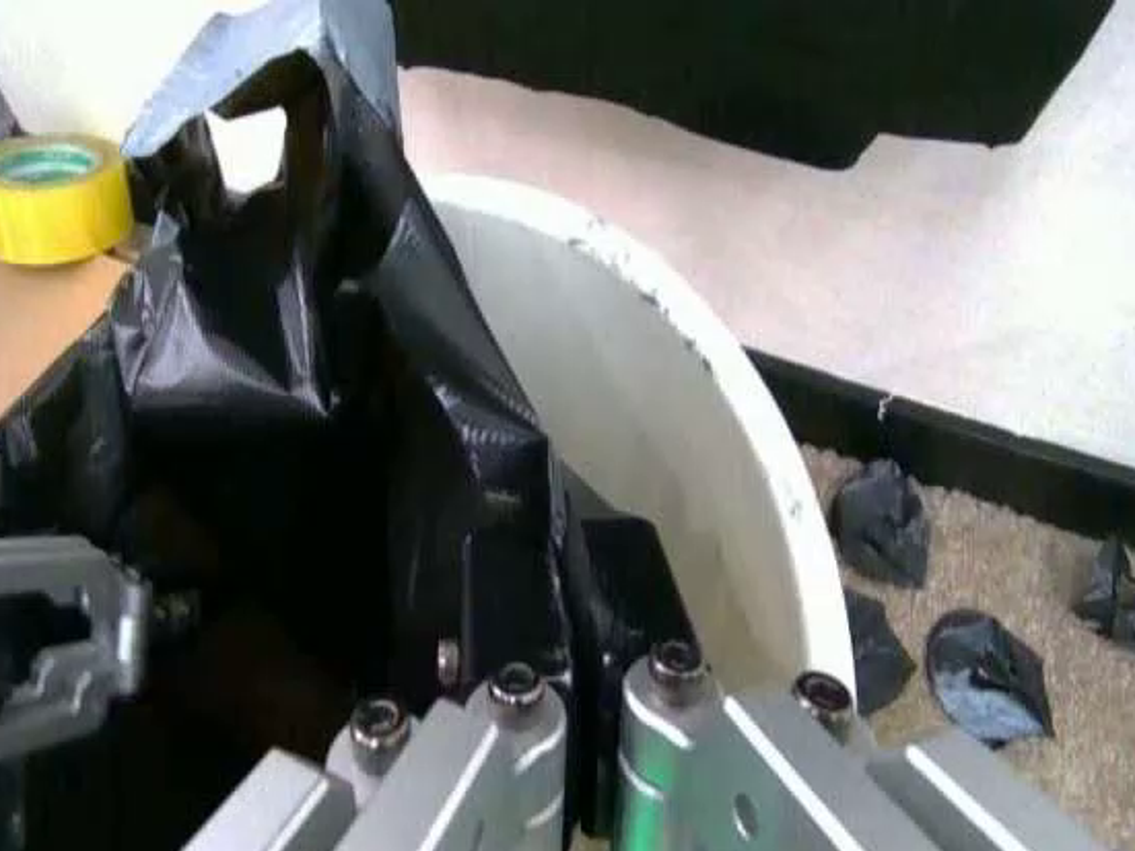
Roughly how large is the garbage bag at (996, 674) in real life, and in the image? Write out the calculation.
True size ~ 6.5 cm
Edge pixels: (931, 687), (1040, 666)
Apparent size = sqrt((1040 - 931)**2 + (687 - 666)**2) = 111 px
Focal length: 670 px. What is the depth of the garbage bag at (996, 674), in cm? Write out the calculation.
Distance from the camera = focal length * true size / apparent size = 670 * 6.5 / 111 = 39.2 cm
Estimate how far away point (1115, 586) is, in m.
0.418
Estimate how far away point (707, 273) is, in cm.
44.0
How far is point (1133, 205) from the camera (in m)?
0.316
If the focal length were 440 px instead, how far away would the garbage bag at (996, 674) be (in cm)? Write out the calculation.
Distance from the camera = focal length * true size / apparent size = 440 * 6.5 / 111 = 25.8 cm
